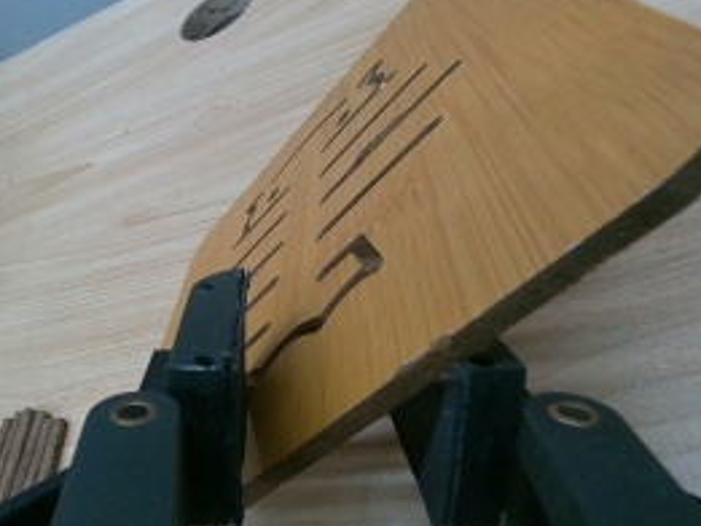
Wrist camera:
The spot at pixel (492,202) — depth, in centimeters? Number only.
7.4
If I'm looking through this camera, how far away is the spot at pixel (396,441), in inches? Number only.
6.1
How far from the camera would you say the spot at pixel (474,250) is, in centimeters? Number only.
7.2
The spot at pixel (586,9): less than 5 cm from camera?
no
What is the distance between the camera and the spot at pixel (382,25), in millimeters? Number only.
267
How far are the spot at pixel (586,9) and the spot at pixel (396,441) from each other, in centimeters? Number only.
11.0
